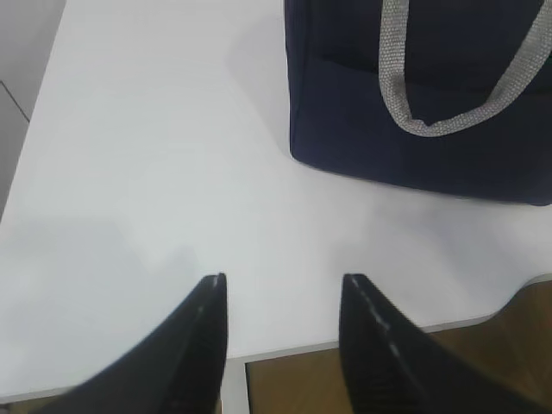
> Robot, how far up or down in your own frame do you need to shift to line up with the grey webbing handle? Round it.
Just 7 centimetres up.
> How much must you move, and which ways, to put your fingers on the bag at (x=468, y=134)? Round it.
Shift 10 centimetres to the right, 2 centimetres up and 14 centimetres forward.
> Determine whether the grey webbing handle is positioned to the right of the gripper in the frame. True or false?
True.
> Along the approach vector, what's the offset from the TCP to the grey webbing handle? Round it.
11 centimetres from the fingertips.
